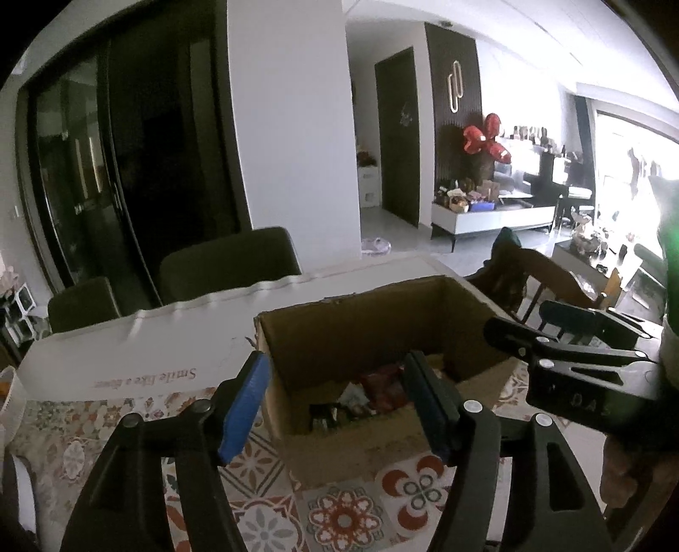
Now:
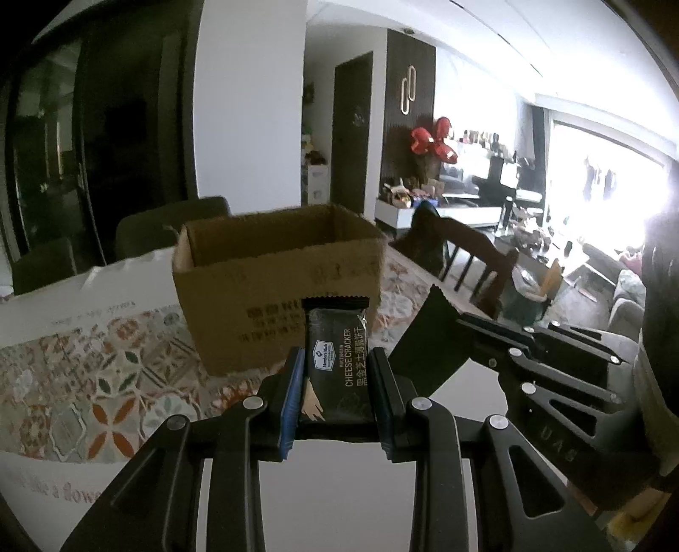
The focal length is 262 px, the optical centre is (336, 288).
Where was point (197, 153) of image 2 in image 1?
[243, 166]
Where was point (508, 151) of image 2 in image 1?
[557, 146]
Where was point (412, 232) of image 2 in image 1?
[494, 267]
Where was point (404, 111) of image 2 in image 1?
[453, 109]
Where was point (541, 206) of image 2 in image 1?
[592, 203]
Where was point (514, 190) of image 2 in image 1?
[566, 188]
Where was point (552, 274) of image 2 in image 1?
[612, 286]
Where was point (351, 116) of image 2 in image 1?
[398, 115]
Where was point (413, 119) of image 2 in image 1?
[462, 117]
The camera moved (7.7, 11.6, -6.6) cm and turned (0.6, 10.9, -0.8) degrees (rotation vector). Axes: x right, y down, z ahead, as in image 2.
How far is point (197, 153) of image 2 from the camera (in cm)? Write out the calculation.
Match in image 1: (243, 166)
Lens distortion: too large to triangulate
Estimated depth: about 107.1 cm
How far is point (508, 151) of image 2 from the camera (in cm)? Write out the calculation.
Match in image 1: (557, 146)
Lens distortion: too large to triangulate
Estimated depth: about 290.8 cm
